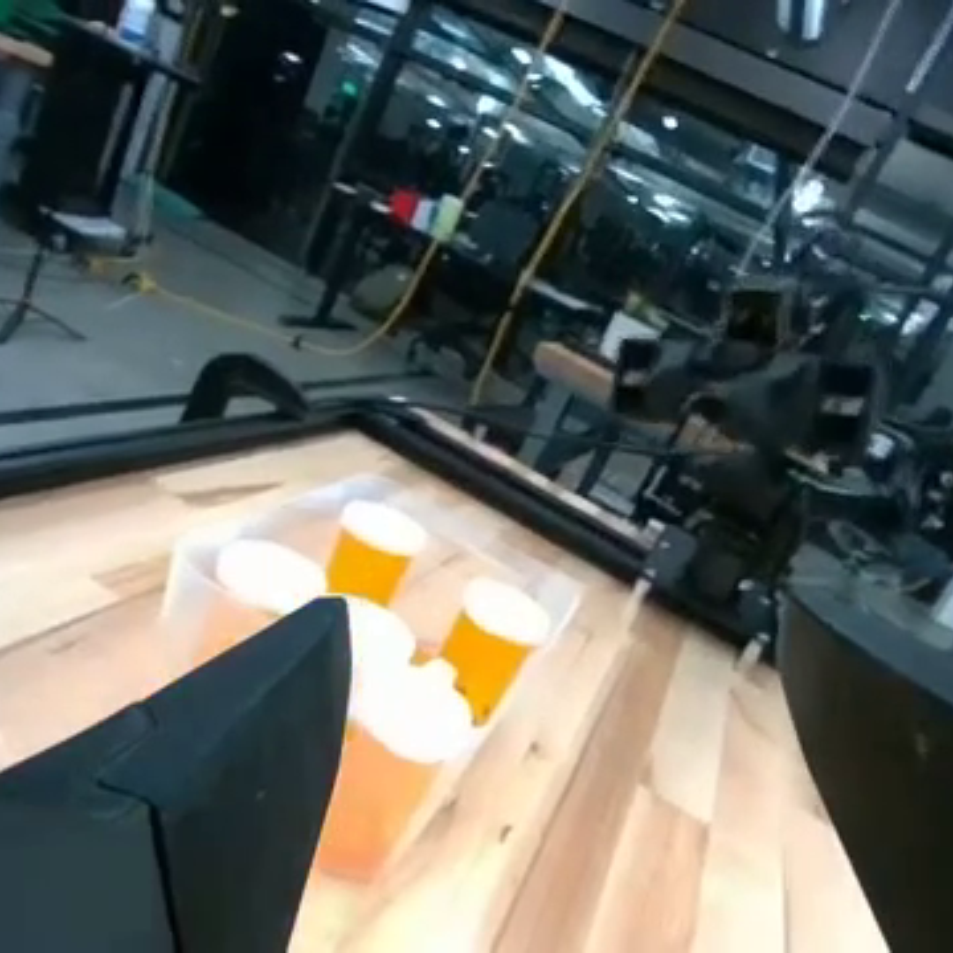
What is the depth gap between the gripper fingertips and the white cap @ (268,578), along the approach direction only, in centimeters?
The white cap @ (268,578): 21.7 cm.
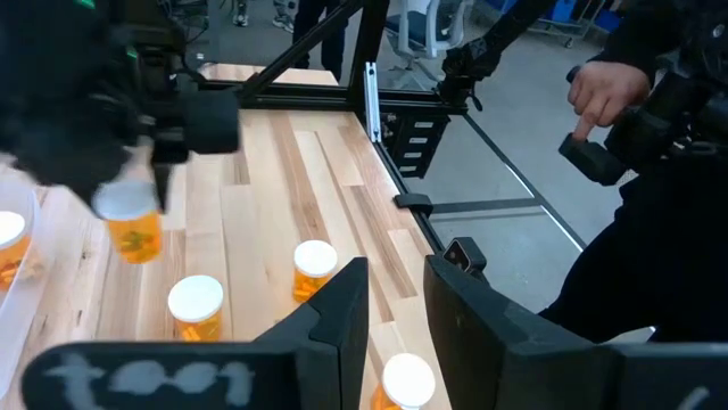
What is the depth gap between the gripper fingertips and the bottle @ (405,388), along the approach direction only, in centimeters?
The bottle @ (405,388): 14.2 cm.
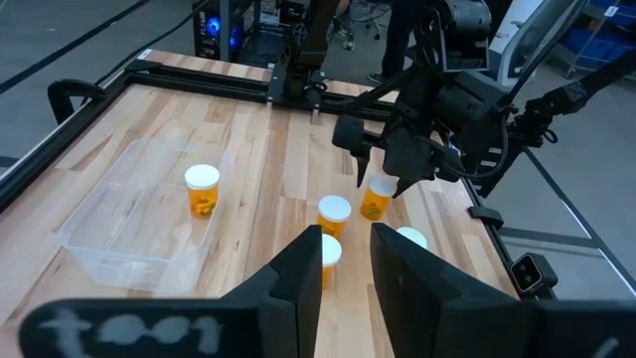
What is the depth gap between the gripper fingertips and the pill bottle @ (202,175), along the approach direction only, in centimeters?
The pill bottle @ (202,175): 31.7 cm.
